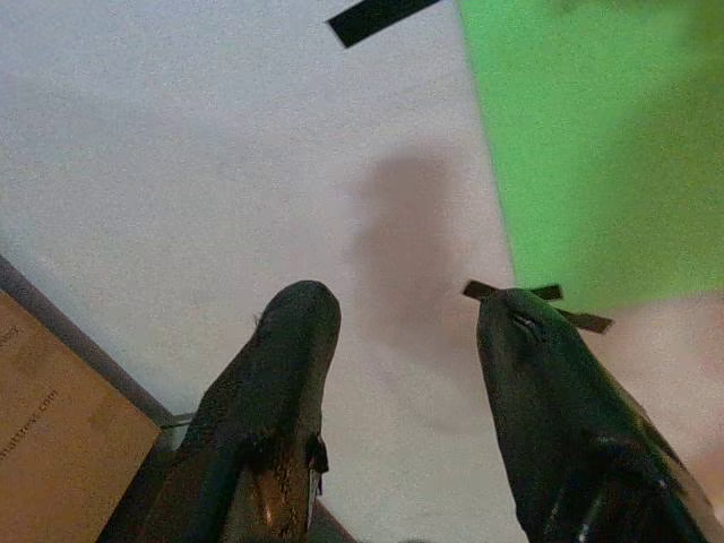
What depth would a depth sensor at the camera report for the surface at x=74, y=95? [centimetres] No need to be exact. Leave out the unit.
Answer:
27
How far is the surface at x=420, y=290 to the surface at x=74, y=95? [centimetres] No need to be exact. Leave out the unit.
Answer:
26
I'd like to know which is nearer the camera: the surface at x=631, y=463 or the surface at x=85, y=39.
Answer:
surface at x=631, y=463
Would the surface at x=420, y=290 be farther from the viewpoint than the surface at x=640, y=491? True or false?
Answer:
true
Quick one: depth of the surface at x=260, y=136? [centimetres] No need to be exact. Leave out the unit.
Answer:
28
